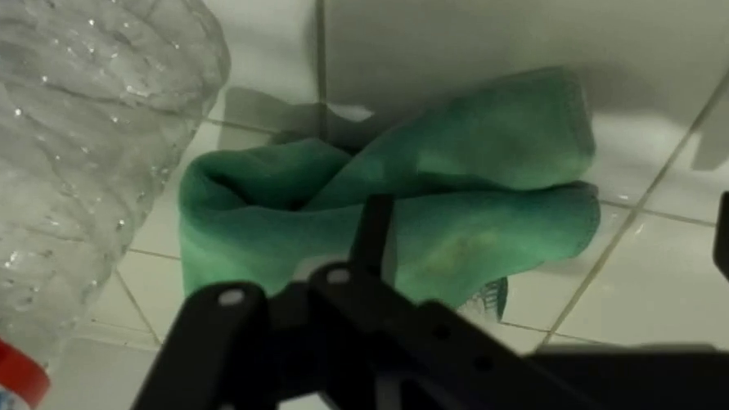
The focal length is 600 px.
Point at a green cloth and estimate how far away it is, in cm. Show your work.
Pixel: (482, 164)
Opposite edges: (182, 268), (589, 165)
Size in pixels = √((589 - 182)² + (268 - 165)²) = 420 px
True size ≈ 11.8 cm
Distance = focal length × true size / size in pixels = 600 × 11.8 / 420 = 16.9 cm
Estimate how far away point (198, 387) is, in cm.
8.6
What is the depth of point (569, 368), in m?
0.090
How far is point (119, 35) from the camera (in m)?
0.154
